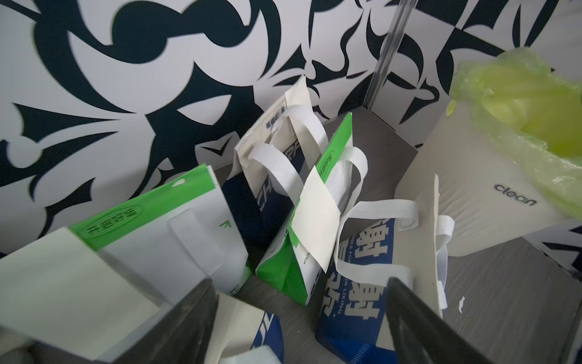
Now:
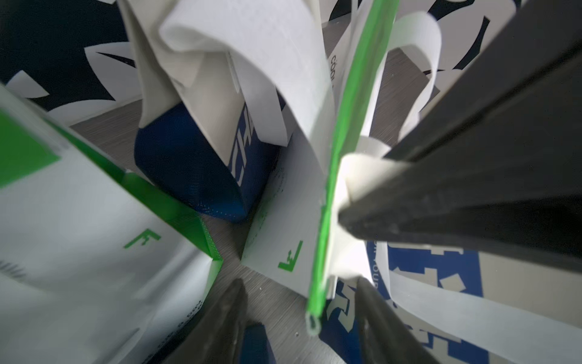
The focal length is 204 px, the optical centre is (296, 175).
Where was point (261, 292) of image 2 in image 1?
[275, 296]
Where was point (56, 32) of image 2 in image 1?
[186, 141]
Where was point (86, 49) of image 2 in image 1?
[195, 146]
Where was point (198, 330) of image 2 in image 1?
on the gripper
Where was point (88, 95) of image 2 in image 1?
[189, 168]
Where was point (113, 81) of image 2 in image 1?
[202, 161]
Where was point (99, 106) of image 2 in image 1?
hidden
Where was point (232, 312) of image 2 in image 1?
on the gripper
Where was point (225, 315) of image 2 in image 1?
on the gripper
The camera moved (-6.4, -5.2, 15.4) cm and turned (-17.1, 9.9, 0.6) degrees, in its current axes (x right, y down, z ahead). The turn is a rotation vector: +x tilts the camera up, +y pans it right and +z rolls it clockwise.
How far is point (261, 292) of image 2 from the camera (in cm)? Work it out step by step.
In image 1: (275, 296)
Lens distortion: small, but non-square pixels can throw off triangulation
Estimated depth ≈ 26.8 cm
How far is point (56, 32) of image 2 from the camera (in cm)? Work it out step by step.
In image 1: (186, 141)
Lens distortion: small, but non-square pixels can throw off triangulation
Estimated depth ≈ 23.0 cm
